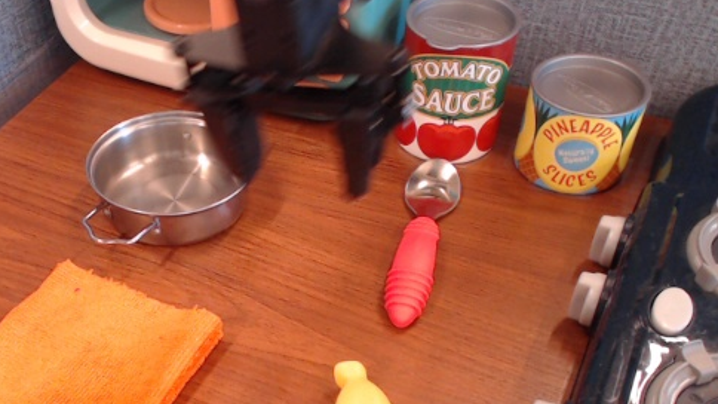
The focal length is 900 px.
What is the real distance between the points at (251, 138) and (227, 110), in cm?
3.1
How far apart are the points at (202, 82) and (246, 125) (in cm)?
3.1
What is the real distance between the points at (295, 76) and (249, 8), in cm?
3.3
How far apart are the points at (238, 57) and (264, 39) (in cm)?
2.2
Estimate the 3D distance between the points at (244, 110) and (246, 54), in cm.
4.3
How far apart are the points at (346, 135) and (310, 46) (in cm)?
3.9
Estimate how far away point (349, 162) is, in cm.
38.0
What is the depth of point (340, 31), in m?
0.366
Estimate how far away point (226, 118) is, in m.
0.386
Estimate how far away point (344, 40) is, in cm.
36.2
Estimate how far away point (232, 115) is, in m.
0.388
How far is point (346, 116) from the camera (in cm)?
36.0
